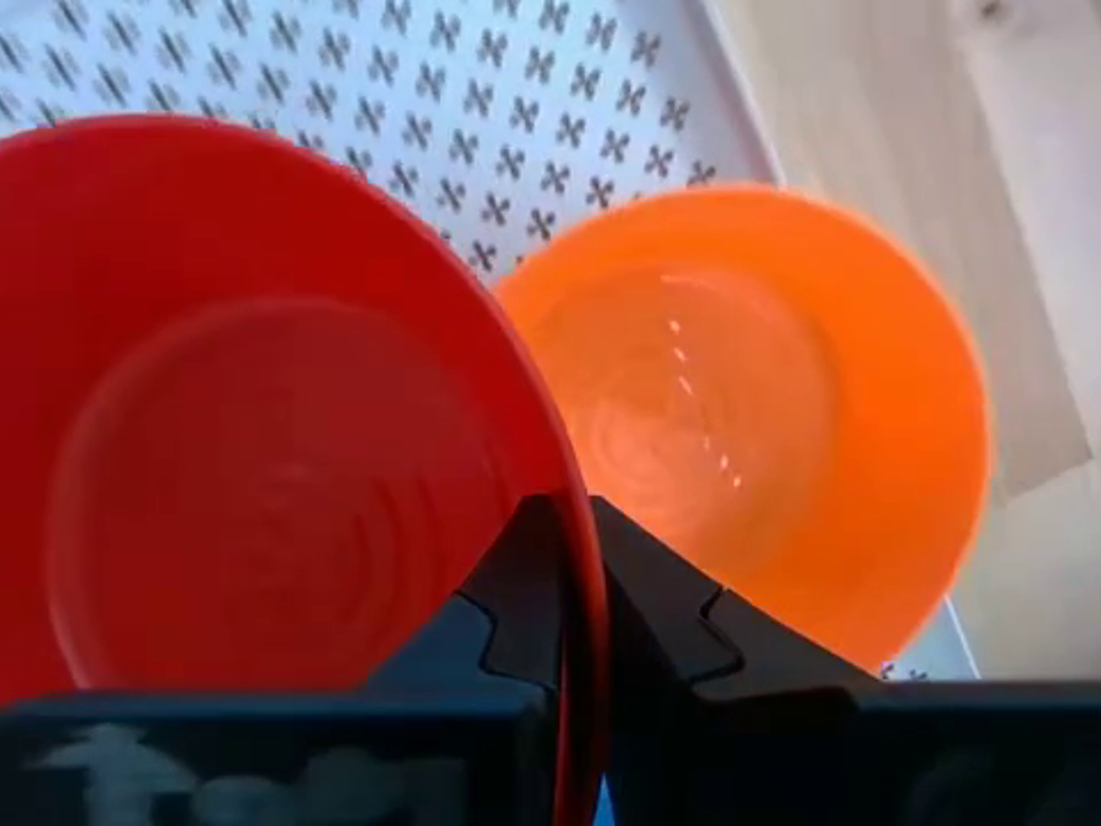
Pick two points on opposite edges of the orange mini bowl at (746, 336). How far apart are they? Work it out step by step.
Physical span ~ 11.1 cm
Edge pixels: (560, 238), (974, 531)
Span in the image = sqrt((974 - 560)**2 + (531 - 238)**2) = 507 px
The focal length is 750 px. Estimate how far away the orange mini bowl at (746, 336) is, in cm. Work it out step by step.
Depth = focal length * physical span / span in the image = 750 * 11.1 / 507 = 16.4 cm
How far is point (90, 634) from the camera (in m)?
0.14
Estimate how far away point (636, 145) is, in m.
0.18
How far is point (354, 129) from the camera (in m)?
0.17
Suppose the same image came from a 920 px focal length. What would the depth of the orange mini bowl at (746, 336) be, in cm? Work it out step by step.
Depth = focal length * physical span / span in the image = 920 * 11.1 / 507 = 20.1 cm
